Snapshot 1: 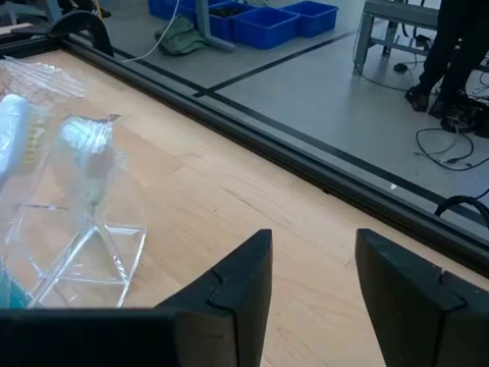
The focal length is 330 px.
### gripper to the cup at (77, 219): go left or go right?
Left.

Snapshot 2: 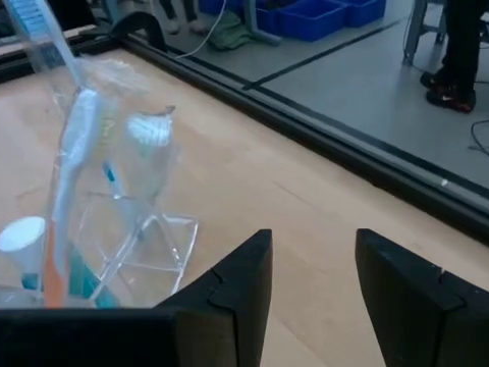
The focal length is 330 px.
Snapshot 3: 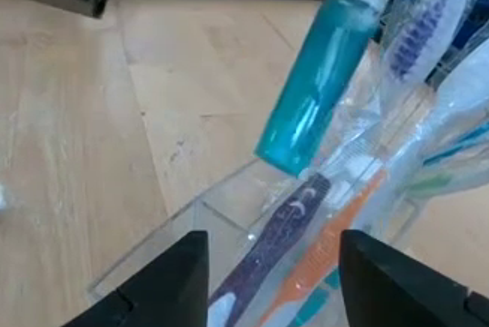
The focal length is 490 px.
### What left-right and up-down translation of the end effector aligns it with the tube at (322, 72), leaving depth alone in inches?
Right 1.0 in, up 0.9 in.

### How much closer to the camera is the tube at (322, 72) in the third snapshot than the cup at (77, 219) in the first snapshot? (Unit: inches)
3.9 in.

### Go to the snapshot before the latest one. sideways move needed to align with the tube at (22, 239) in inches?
Left 5.4 in.

